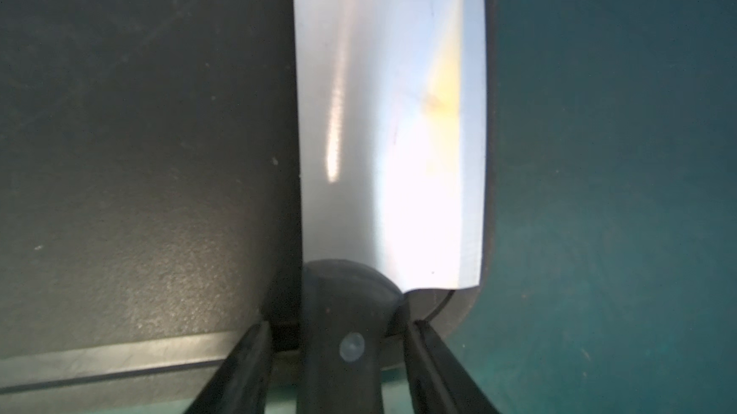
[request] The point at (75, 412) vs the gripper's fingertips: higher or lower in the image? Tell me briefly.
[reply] The point at (75, 412) is lower in the image.
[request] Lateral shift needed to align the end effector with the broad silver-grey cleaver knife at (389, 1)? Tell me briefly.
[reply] 0.5 in right.
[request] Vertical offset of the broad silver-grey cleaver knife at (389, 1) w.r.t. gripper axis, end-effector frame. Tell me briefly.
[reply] About 3.8 in up.
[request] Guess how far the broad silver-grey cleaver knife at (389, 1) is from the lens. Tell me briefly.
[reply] Looks like 3.7 in.
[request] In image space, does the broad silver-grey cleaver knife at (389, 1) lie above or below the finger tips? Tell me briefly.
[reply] The broad silver-grey cleaver knife at (389, 1) appears above the finger tips in the image.
